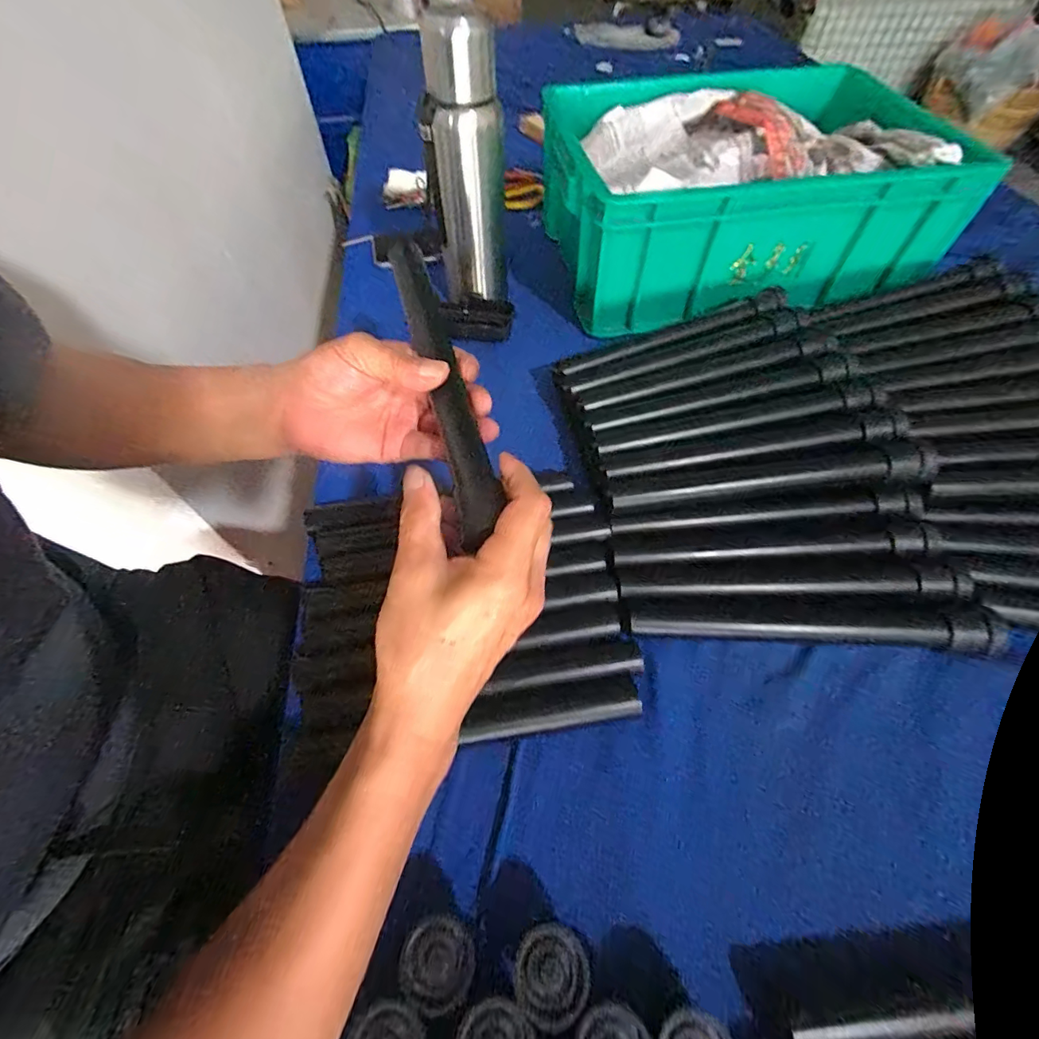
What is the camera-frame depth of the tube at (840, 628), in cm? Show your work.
Opposite edges: (626, 611), (1009, 632)
True size across the line of sight ≈ 26.9 cm
Apparent size = √((1009 - 626)² + (632 - 611)²) = 384 px
Focal length ≈ 470 px
Depth = focal length · true size / apparent size = 470 · 26.9 / 384 = 32.9 cm
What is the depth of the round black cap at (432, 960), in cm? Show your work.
Opposite edges: (436, 914), (436, 1018)
True size across the line of sight ≈ 5.0 cm
Apparent size = 1018 - 914 = 104 px
Depth = focal length · true size / apparent size = 470 · 5.0 / 104 = 22.6 cm
